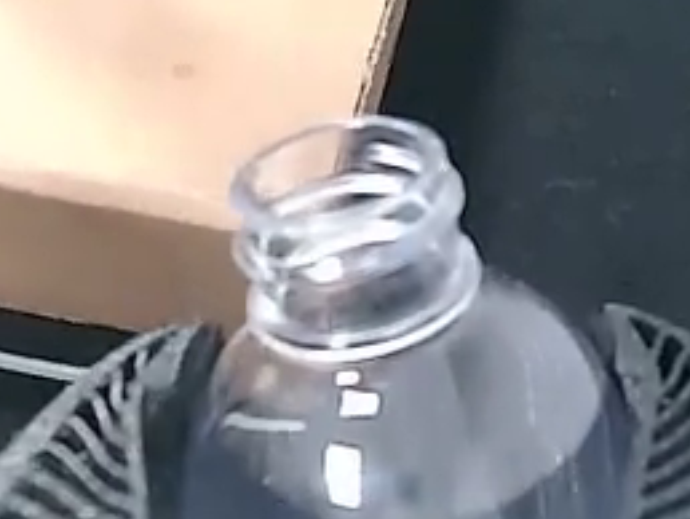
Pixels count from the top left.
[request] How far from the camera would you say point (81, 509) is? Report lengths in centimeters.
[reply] 10.4
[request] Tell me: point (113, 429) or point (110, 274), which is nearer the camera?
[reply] point (113, 429)
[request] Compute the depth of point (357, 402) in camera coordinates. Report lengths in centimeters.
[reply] 10.8
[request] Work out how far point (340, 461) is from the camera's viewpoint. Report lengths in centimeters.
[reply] 10.7
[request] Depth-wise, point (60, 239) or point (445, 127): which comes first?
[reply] point (60, 239)
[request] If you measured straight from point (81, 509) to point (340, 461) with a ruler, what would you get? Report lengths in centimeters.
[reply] 2.2
